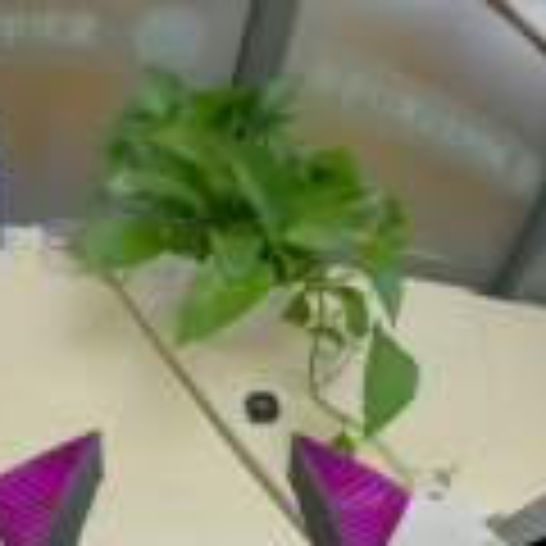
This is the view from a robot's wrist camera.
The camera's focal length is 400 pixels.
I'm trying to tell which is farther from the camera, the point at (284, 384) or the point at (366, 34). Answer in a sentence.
The point at (366, 34) is further away.

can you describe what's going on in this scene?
a leafy green potted plant sits on a pale table, with one vine trailing down over the surface. a small dark object lies in front of it, and a gripper with magenta ridged pads reaches in from the bottom. behind the plant are glass panels with faint lettering on them.

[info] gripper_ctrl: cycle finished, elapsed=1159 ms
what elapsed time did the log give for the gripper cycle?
1159 ms

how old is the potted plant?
i can't tell its age from a photo.

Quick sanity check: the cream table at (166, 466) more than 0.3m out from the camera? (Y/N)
Y

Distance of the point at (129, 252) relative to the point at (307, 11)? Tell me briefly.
Roughly 0.556m.

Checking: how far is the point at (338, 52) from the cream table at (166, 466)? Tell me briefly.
Around 0.734m.

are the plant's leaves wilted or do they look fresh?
most of them look fresh and green.

